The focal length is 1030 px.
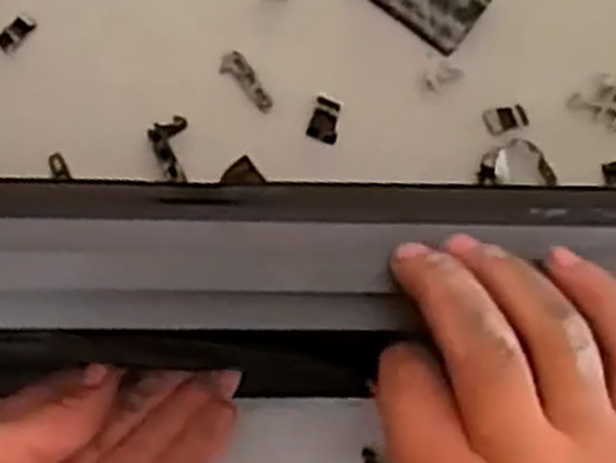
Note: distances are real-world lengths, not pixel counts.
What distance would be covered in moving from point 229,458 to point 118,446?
4.8 cm

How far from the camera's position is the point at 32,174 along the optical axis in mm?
412

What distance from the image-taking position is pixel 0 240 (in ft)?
1.15

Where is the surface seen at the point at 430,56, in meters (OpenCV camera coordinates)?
(0.052, -0.073, 0.434)

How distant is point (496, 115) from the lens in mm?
431

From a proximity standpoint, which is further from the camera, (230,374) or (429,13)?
(429,13)

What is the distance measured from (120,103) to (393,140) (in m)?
0.11

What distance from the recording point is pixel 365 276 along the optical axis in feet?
1.12

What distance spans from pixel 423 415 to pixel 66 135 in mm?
195

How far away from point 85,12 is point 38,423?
17.4 centimetres

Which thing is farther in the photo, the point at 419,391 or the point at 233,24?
the point at 233,24

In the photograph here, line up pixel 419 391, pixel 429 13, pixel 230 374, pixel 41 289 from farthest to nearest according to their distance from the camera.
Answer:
pixel 429 13, pixel 230 374, pixel 41 289, pixel 419 391

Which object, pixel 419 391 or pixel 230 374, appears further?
pixel 230 374

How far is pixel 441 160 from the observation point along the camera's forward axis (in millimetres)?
428

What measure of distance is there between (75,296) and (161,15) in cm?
13.7

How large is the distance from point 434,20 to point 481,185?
7.1 cm

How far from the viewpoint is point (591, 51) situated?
0.44 metres

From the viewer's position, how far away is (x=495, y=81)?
0.44 meters

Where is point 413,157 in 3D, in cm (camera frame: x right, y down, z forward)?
(4.4, -3.1, 42.7)

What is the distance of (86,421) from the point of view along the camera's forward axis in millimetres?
355

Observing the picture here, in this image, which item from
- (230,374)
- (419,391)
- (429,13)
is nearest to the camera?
(419,391)

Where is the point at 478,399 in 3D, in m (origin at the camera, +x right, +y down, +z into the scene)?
(0.049, 0.048, 0.296)

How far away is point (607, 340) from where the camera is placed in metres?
0.32
